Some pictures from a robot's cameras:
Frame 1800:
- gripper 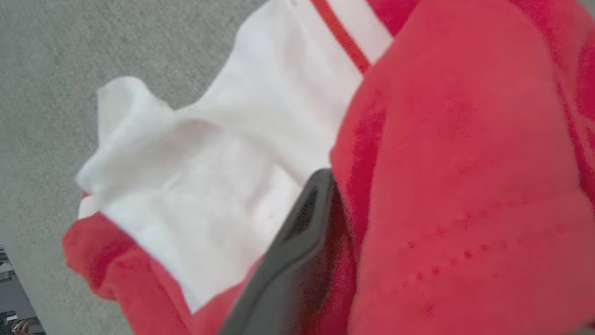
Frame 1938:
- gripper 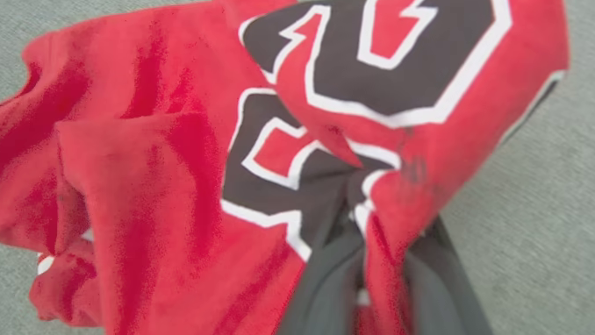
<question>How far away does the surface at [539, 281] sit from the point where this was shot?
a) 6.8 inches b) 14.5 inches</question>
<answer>a)</answer>
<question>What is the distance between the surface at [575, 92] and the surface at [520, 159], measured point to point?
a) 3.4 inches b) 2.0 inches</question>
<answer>b)</answer>
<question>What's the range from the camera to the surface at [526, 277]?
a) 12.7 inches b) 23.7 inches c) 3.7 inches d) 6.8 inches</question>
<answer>d)</answer>
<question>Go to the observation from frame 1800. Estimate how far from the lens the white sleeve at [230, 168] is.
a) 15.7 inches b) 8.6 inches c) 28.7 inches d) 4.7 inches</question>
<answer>d)</answer>
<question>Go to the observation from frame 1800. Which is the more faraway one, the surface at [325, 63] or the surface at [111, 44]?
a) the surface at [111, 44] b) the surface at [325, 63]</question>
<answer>a)</answer>
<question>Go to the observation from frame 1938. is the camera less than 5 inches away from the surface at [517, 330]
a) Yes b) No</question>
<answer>b)</answer>
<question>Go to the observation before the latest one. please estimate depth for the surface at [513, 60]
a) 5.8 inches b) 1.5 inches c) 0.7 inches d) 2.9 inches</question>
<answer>d)</answer>
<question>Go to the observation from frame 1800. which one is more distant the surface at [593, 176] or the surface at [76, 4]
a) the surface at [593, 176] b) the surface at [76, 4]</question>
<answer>b)</answer>
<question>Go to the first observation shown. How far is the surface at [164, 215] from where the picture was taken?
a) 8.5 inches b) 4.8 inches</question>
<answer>b)</answer>
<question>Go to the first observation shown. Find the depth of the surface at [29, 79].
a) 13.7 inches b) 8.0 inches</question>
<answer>b)</answer>
